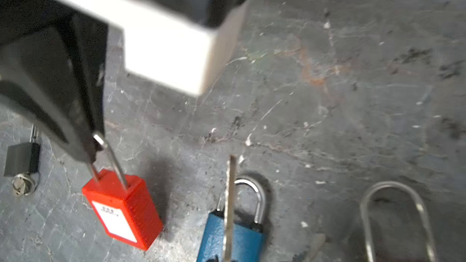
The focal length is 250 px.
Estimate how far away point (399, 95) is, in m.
0.153
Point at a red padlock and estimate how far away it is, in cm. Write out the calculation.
Pixel: (118, 195)
Edge pixels: (93, 208), (142, 179)
Size in the image = √((142 − 93)² + (208 − 179)²) = 57 px
Physical size ≈ 3.7 cm
Distance from the camera = focal length × physical size / size in the image = 250 × 3.7 / 57 = 16.2 cm
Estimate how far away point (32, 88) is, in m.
0.104
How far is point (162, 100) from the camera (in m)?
0.214
